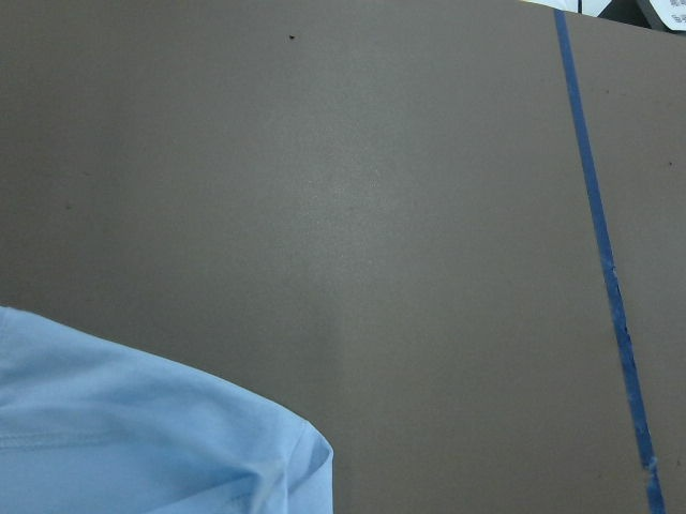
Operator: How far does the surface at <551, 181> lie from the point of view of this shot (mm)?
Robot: 342 millimetres.
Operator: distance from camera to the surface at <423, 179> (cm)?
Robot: 31.6 centimetres.
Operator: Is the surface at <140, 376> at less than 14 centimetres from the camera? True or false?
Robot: False.
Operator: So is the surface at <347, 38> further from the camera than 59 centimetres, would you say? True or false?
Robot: False.
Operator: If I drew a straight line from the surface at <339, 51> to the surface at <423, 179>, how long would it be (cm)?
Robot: 10.7 centimetres.
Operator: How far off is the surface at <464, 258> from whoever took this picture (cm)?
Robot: 30.3 centimetres.
